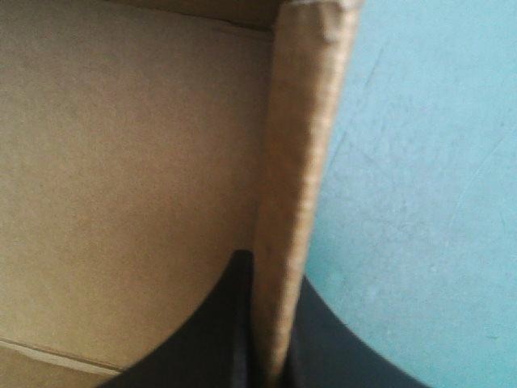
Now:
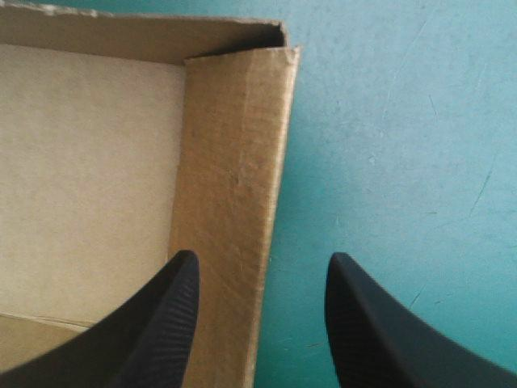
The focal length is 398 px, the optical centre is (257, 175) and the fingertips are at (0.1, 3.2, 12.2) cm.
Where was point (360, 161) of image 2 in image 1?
[421, 267]
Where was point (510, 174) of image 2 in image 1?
out of view
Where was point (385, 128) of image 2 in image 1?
[451, 238]
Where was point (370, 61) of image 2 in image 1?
[443, 167]
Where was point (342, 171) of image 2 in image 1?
[401, 275]
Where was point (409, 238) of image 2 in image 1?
[465, 362]
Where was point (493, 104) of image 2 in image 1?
out of view
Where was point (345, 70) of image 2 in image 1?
[416, 171]
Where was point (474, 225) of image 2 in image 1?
out of view
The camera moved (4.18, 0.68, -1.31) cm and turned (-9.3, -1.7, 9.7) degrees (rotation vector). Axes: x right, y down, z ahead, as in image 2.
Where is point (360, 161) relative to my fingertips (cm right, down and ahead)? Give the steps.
Match in image 1: (421, 267)
Lens distortion: small
Without the rotation = (421, 267) rotated by (9.3, 1.7, -9.7) degrees = (440, 172)
Shift in x = 440 - 360 = 80 px
Pixels from centre = 440 - 257 = 183 px
Depth = (focal length × move right - pixels from centre × move ahead) / shift = (398 × 4.18 - 183 × (-1.31)) / 80 = (1663.64 - (-239.73)) / 80 = 1903.37 / 80 = 23.8 cm
Right of the camera = (x - centre x) × depth / focal length = (360 - 257) × 23.8 / 398 = 6.2 cm
Down from the camera = (y - centre y) × depth / focal length = (161 - 175) × 23.8 / 398 = -0.8 cm
Offset = (right, down, depth) - fingertips = (6.2, -0.8, 23.8) - (0.1, 3.2, 12.2) = (6.1, -4.0, 11.6) cm
If I closed now, would that point be between the fingertips? no
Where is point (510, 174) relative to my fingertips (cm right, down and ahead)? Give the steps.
Match in image 1: out of view, so can't triangulate
Depth by eye ≈ 23.7 cm
Right of the camera ≈ 14.9 cm
Down from the camera ≈ -0.1 cm
Offset = (right, down, depth) - fingertips = (14.9, -0.1, 23.7) - (0.1, 3.2, 12.2) = (14.8, -3.3, 11.5) cm
If I closed now, would that point be between the fingertips? no
